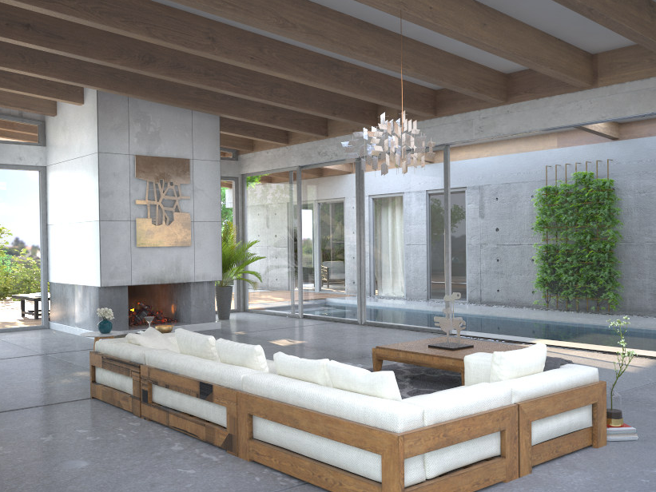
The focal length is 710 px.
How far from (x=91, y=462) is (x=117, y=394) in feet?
4.86

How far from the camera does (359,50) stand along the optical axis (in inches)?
299

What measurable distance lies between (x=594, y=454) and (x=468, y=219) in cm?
1090

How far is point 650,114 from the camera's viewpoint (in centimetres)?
808

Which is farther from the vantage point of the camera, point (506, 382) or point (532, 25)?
point (532, 25)

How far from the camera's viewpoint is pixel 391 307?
440 inches

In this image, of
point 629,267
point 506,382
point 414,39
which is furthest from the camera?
point 629,267

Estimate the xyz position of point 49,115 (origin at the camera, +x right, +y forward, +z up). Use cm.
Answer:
(-444, 1114, 208)

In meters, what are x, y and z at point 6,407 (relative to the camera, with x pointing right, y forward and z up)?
(-2.70, 5.84, -1.36)

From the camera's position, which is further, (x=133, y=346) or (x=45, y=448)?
(x=133, y=346)

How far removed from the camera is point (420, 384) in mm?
6660

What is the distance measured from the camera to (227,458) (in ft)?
14.5

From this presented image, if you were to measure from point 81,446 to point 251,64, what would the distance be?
490cm

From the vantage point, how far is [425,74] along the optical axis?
8.29 metres

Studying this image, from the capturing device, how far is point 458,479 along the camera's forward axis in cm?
369

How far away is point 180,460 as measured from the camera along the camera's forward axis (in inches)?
173

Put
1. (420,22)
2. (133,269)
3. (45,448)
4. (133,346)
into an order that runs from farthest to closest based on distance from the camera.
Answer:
(133,269), (420,22), (133,346), (45,448)

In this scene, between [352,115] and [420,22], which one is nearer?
[420,22]

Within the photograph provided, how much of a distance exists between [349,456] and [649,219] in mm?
10248

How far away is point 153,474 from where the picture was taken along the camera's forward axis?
411 cm

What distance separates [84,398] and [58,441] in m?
1.38

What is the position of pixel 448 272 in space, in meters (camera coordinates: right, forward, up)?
(1.73, 10.29, -0.39)

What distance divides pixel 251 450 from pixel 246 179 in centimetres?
1002
